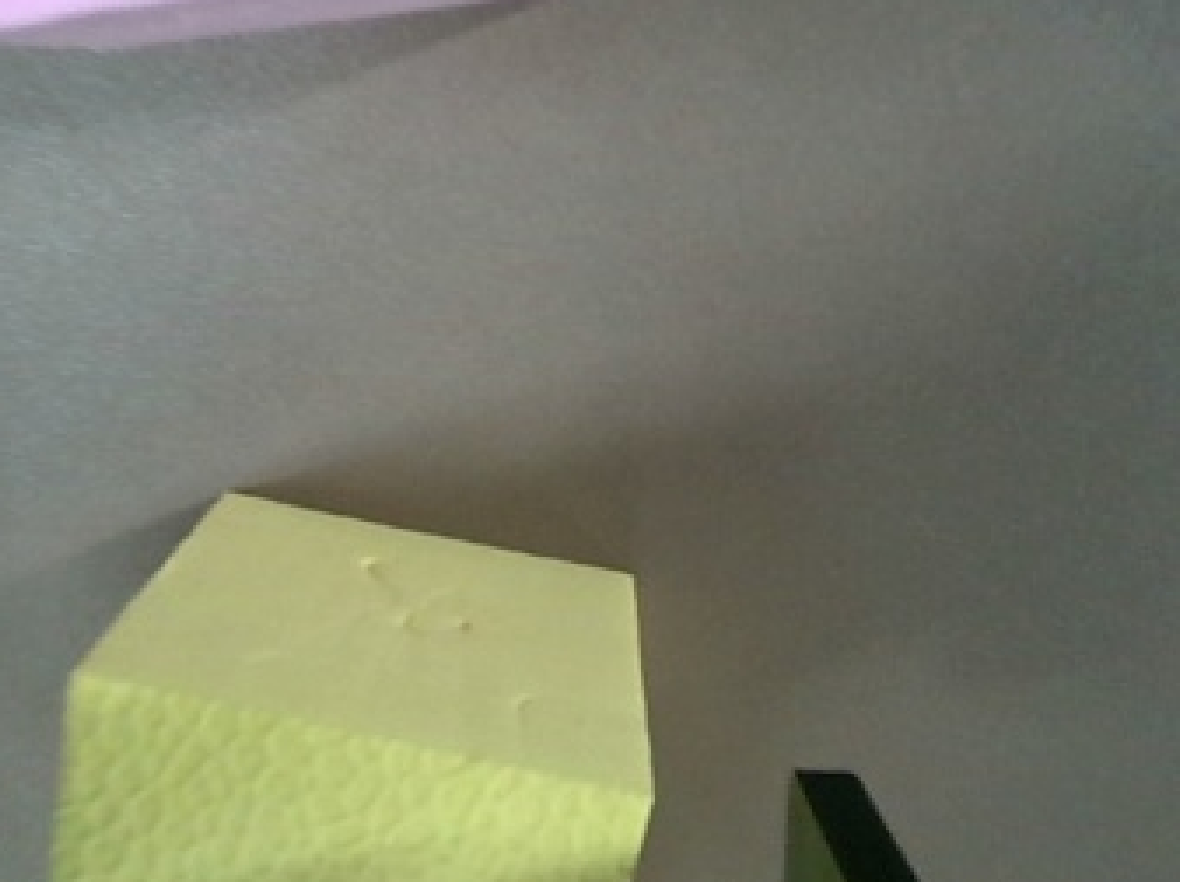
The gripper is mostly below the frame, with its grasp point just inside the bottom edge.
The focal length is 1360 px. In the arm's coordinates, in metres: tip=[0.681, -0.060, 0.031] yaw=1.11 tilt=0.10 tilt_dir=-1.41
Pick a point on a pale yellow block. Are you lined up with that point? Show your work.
Pale yellow block: pixel (358, 848)
Going straight down, the gripper lands at: (384, 846)
Error right in the picture ~ 0.001 m
Error up in the picture ~ 0.015 m
Picture right, in the arm's axes = (cos(yaw), sin(yaw)) = (cos(1.11), sin(1.11)) = (0.445, 0.896)
Picture up, in the arm's axes = (-sin(yaw), cos(yaw)) = (-0.896, 0.445)
Move = error right * picture right + error up * picture up = 0.001 * (0.445, 0.896) + 0.015 * (-0.896, 0.445) = (-0.013, 0.008) m
Goal = tip + move = (0.681, -0.060) + (-0.013, 0.008) = (0.668, -0.052) m
Length of the move = sqrt((-0.013)**2 + 0.008**2) = 0.015 m
Lined up (within 0.02 m)? 0.015 < 0.02, so yes
